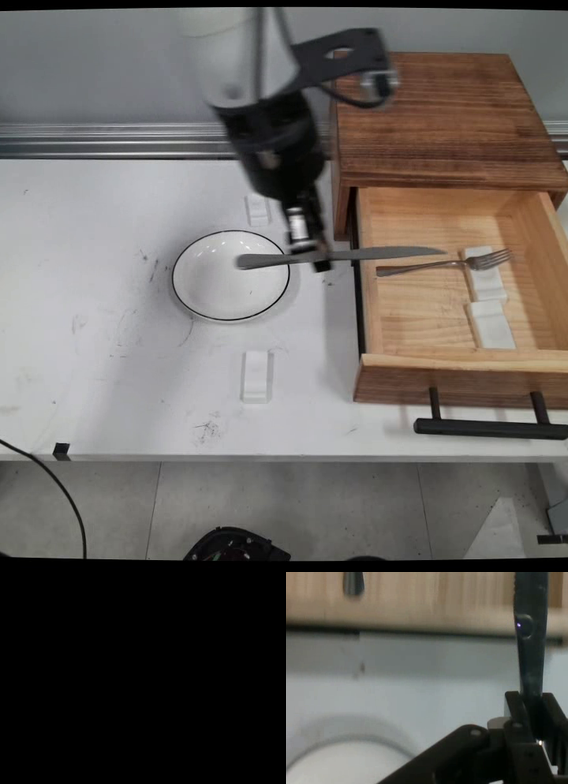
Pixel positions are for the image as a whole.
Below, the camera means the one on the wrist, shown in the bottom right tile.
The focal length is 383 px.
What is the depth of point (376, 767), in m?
0.39
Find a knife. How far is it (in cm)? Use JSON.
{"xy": [532, 607], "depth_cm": 16.5}
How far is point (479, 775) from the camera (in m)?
0.13
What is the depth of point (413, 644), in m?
0.40
